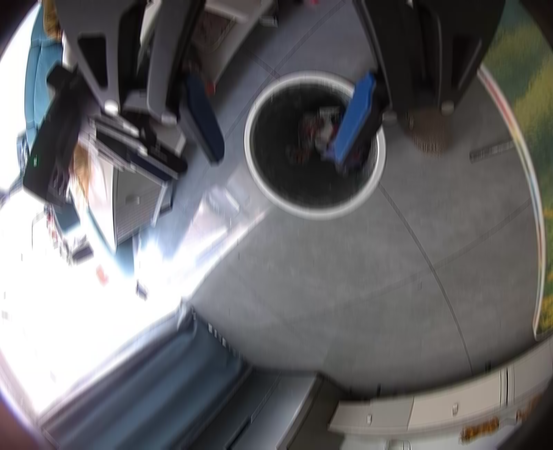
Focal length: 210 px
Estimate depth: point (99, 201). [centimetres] 60.2
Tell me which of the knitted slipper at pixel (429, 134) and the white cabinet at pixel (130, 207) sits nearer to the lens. knitted slipper
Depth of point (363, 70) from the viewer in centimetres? 42.2
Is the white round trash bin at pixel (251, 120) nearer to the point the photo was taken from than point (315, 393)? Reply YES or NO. YES
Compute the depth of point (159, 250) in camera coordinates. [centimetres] 145.6
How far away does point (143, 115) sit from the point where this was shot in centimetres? 12.2
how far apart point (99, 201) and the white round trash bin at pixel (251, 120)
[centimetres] 70.6
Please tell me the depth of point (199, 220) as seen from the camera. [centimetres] 101.5
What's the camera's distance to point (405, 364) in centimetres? 79.5
